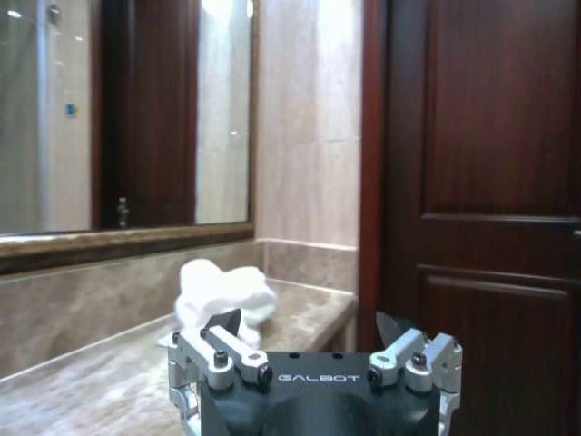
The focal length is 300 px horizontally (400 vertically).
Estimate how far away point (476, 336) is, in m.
0.956
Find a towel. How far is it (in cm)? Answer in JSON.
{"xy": [222, 292], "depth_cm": 60.1}
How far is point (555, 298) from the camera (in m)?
0.869
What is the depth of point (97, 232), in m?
0.586
